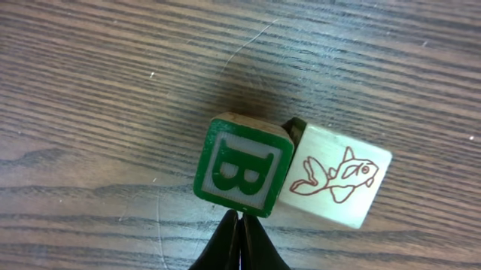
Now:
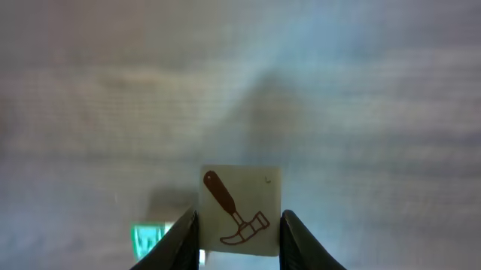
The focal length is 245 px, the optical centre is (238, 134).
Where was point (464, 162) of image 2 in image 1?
out of view
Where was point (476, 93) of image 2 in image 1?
out of view
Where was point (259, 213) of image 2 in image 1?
moved
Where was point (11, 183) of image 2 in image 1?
out of view
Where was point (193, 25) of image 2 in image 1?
out of view
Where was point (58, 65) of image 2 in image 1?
out of view
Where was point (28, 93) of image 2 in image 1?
out of view
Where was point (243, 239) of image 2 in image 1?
moved
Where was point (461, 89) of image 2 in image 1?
out of view
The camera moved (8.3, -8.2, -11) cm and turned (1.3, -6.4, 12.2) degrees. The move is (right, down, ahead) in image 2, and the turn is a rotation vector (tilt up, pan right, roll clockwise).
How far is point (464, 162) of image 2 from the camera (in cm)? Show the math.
Same point in image 1: out of view, so can't triangulate
Estimated depth ≈ 17.4 cm
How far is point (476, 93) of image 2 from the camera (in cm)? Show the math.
Same point in image 1: out of view, so can't triangulate
Estimated depth ≈ 16.6 cm
